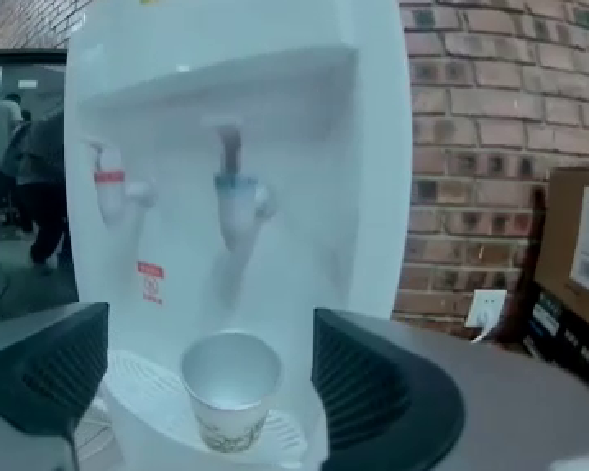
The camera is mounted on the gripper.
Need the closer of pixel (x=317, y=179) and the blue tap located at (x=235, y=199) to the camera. the blue tap located at (x=235, y=199)
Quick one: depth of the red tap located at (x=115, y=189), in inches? 5.7 in
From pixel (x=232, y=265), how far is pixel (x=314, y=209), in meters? 0.077 m
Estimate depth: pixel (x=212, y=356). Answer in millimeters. 179 mm
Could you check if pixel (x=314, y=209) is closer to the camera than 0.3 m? yes
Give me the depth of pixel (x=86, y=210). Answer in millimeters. 184 mm
